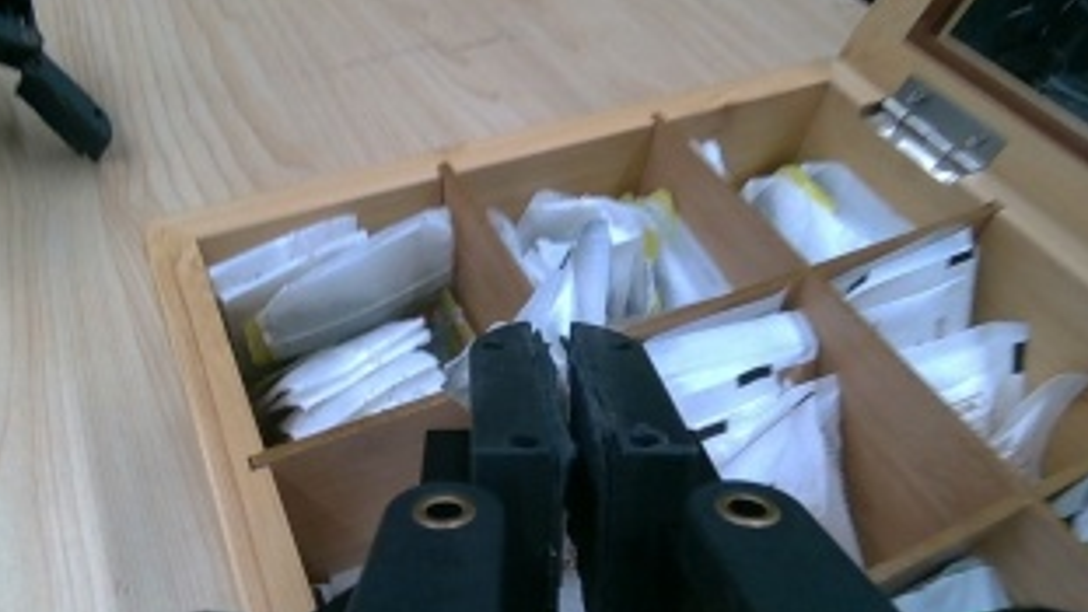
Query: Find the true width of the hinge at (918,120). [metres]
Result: ~0.019 metres.
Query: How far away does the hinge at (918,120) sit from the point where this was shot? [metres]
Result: ~0.237 metres.
